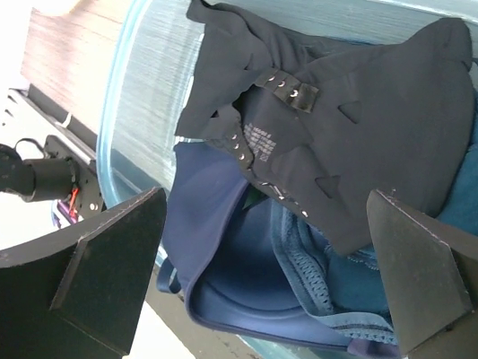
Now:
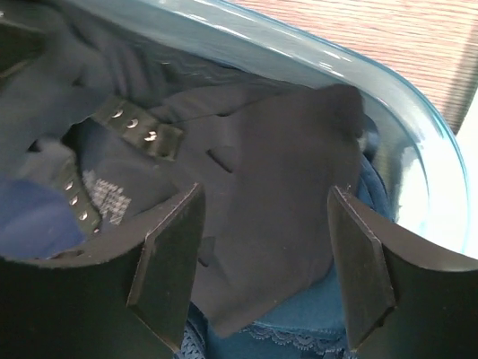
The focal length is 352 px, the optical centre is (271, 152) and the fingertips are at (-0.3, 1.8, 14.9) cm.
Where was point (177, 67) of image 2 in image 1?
[318, 49]
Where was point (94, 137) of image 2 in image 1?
[255, 96]
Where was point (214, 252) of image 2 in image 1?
[338, 188]
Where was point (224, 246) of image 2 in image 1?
[347, 183]
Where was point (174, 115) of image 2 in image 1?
[312, 77]
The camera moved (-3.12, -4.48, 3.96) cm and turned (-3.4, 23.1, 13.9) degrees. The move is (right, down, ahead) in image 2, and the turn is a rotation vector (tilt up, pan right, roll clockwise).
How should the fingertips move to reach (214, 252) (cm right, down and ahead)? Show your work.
In image 1: (338, 188)
Lens distortion: small
With the camera's turn undone = (338, 188) rotated by (3.4, -23.1, -13.9) degrees = (200, 167)
Disparity in y = 167 - 252 = -85 px
Pixels from centre = 167 - 152 = 15 px
Depth = (focal length · move down - pixels from centre · move ahead) / disparity = (352 · (-4.48) - 15 · 3.96) / (-85) = (-1576.96 - 59.4) / (-85) = -1636.36 / (-85) = 19.3 cm
Right of the camera = (x - centre x) · depth / focal length = (214 - 271) · 19.3 / 352 = -3.1 cm
Down from the camera = (y - centre y) · depth / focal length = (252 - 152) · 19.3 / 352 = 5.5 cm
Offset = (right, down, depth) - fingertips = (-3.1, 5.5, 19.3) - (-0.3, 1.8, 14.9) = (-2.8, 3.7, 4.4) cm
Between the fingers? no
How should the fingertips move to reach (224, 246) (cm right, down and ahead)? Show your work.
In image 1: (347, 183)
Lens distortion: small
With the camera's turn undone = (347, 183) rotated by (3.4, -23.1, -13.9) degrees = (207, 160)
Disparity in y = 160 - 246 = -86 px
Pixels from centre = 160 - 152 = 8 px
Depth = (focal length · move down - pixels from centre · move ahead) / disparity = (352 · (-4.48) - 8 · 3.96) / (-86) = (-1576.96 - 31.68) / (-86) = -1608.64 / (-86) = 18.7 cm
Right of the camera = (x - centre x) · depth / focal length = (224 - 271) · 18.7 / 352 = -2.5 cm
Down from the camera = (y - centre y) · depth / focal length = (246 - 152) · 18.7 / 352 = 5.0 cm
Offset = (right, down, depth) - fingertips = (-2.5, 5.0, 18.7) - (-0.3, 1.8, 14.9) = (-2.2, 3.2, 3.8) cm
Between the fingers? no
